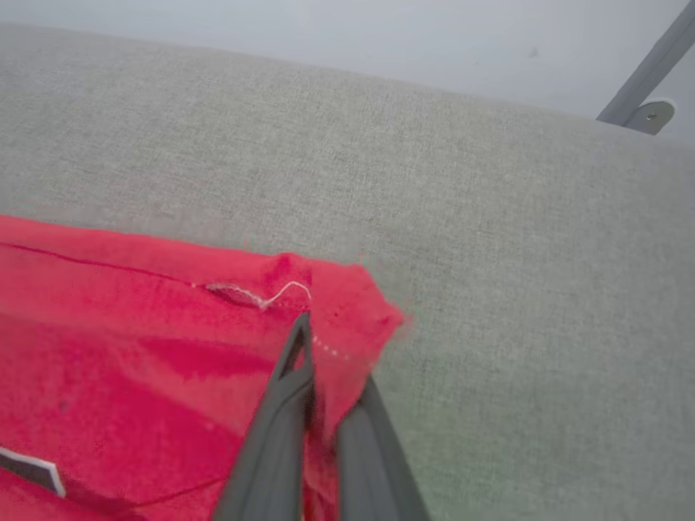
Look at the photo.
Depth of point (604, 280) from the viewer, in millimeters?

216 mm

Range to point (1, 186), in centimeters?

20.6 cm

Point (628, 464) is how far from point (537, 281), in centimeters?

9.4 cm

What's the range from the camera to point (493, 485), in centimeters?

16.5 cm

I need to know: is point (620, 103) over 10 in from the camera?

Yes

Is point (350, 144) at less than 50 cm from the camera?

Yes

